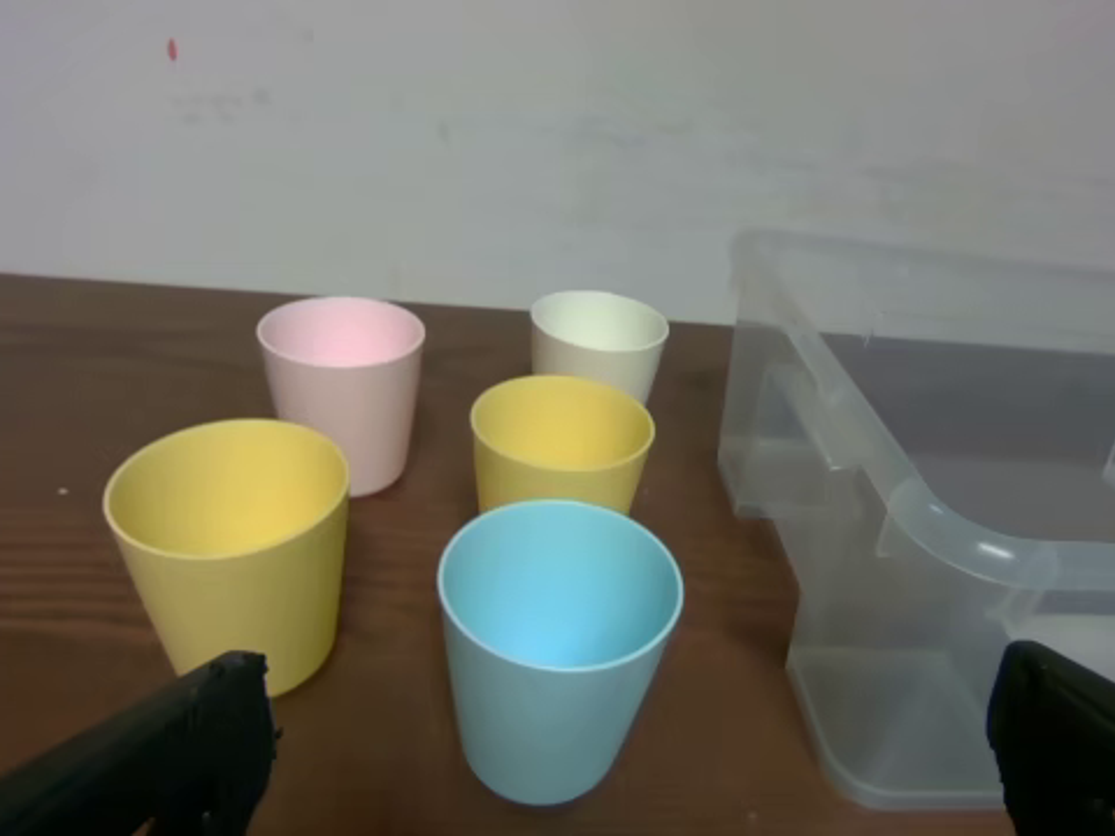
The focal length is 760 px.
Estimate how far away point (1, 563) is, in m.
0.314
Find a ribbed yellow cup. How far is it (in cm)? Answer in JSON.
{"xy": [226, 498], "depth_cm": 29.1}
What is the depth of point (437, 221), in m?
0.565
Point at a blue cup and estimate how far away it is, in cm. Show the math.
Position in the image: (556, 581)
Opposite edges: (479, 776), (594, 507)
Apparent size = √((594 - 479)² + (776 - 507)²) = 293 px
Real size ≈ 9.9 cm
Depth = focal length · real size / apparent size = 760 · 9.9 / 293 = 25.7 cm
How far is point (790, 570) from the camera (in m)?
0.383
